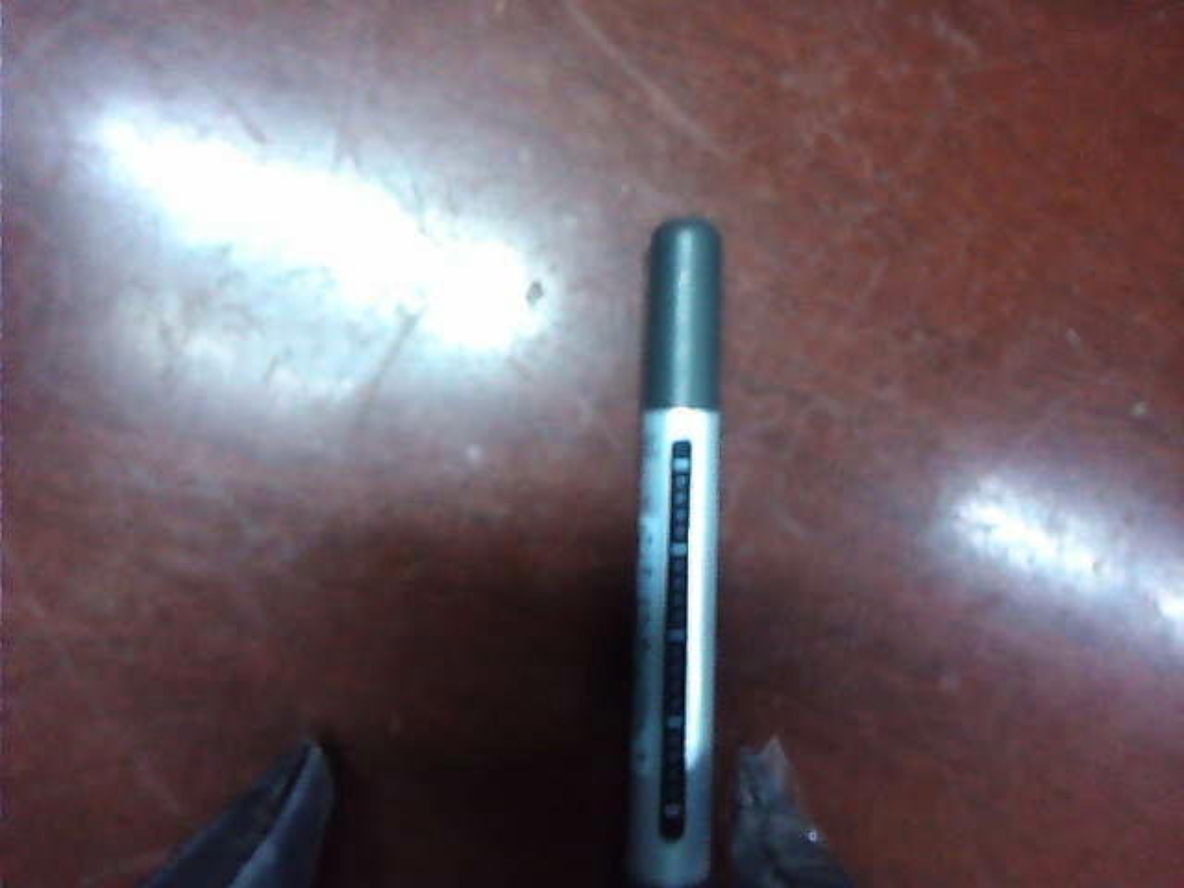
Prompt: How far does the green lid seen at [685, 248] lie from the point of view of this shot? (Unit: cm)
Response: approximately 10.2 cm

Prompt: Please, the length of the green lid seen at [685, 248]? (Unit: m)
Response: approximately 0.023 m

